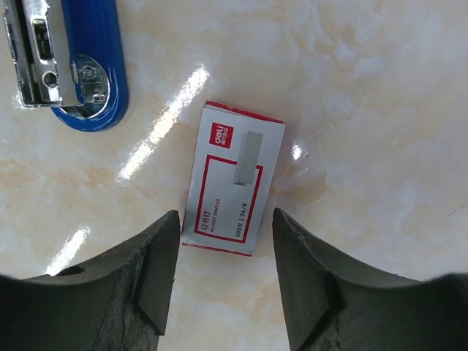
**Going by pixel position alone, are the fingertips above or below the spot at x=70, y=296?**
above

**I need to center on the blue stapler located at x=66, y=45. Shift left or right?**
left

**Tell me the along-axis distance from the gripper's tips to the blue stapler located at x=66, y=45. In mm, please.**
about 27 millimetres

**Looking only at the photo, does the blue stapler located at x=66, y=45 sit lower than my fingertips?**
no

